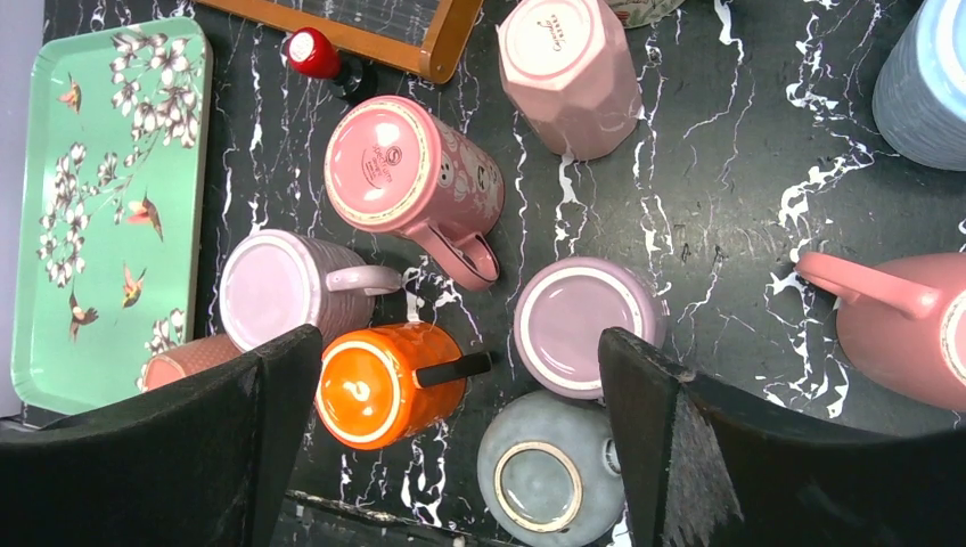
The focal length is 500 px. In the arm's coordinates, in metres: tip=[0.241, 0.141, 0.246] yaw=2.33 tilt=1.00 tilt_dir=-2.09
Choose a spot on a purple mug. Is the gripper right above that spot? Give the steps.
Purple mug: pixel (584, 296)
Where the gripper would land: (571, 324)
Error right in the picture ≈ 0.008 m
Error up in the picture ≈ 0.016 m
Picture right, in the arm's axes = (cos(yaw), sin(yaw)) = (cos(2.33), sin(2.33)) = (-0.688, 0.725)
Picture up, in the arm's axes = (-sin(yaw), cos(yaw)) = (-0.725, -0.688)
Move = error right * picture right + error up * picture up = 0.008 * (-0.688, 0.725) + 0.016 * (-0.725, -0.688) = (-0.017, -0.005) m
Target = tip + move = (0.241, 0.141) + (-0.017, -0.005) = (0.224, 0.136) m
Distance to move = sqrt((-0.017)^2 + (-0.005)^2) = 0.018 m
Lined up (within 0.02 m)? 0.018 < 0.02, so yes
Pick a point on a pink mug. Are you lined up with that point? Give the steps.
Pink mug: pixel (414, 182)
Where the gripper would land: (571, 324)
Error right in the picture ≈ -0.086 m
Error up in the picture ≈ 0.084 m
Picture right, in the arm's axes = (cos(yaw), sin(yaw)) = (cos(2.33), sin(2.33)) = (-0.688, 0.725)
Picture up, in the arm's axes = (-sin(yaw), cos(yaw)) = (-0.725, -0.688)
Move = error right * picture right + error up * picture up = -0.086 * (-0.688, 0.725) + 0.084 * (-0.725, -0.688) = (-0.002, -0.120) m
Target = tip + move = (0.241, 0.141) + (-0.002, -0.120) = (0.239, 0.021) m
Distance to move = sqrt((-0.002)^2 + (-0.120)^2) = 0.120 m
Lined up (within 0.02 m)? 0.120 >= 0.02, so no
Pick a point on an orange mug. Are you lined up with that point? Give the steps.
Orange mug: pixel (396, 367)
Where the gripper would land: (571, 324)
Error right in the picture ≈ -0.118 m
Error up in the picture ≈ -0.030 m
Picture right, in the arm's axes = (cos(yaw), sin(yaw)) = (cos(2.33), sin(2.33)) = (-0.688, 0.725)
Picture up, in the arm's axes = (-sin(yaw), cos(yaw)) = (-0.725, -0.688)
Move = error right * picture right + error up * picture up = -0.118 * (-0.688, 0.725) + (-0.030) * (-0.725, -0.688) = (0.103, -0.065) m
Target = tip + move = (0.241, 0.141) + (0.103, -0.065) = (0.344, 0.076) m
Distance to move = sqrt(0.103^2 + (-0.065)^2) = 0.122 m
Lined up (within 0.02 m)? 0.122 >= 0.02, so no
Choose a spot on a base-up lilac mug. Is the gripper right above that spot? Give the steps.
Base-up lilac mug: pixel (296, 282)
Where the gripper would land: (571, 324)
Error right in the picture ≈ -0.204 m
Error up in the picture ≈ 0.029 m
Picture right, in the arm's axes = (cos(yaw), sin(yaw)) = (cos(2.33), sin(2.33)) = (-0.688, 0.725)
Picture up, in the arm's axes = (-sin(yaw), cos(yaw)) = (-0.725, -0.688)
Move = error right * picture right + error up * picture up = -0.204 * (-0.688, 0.725) + 0.029 * (-0.725, -0.688) = (0.119, -0.168) m
Target = tip + move = (0.241, 0.141) + (0.119, -0.168) = (0.360, -0.027) m
Distance to move = sqrt(0.119^2 + (-0.168)^2) = 0.206 m
Lined up (within 0.02 m)? 0.206 >= 0.02, so no
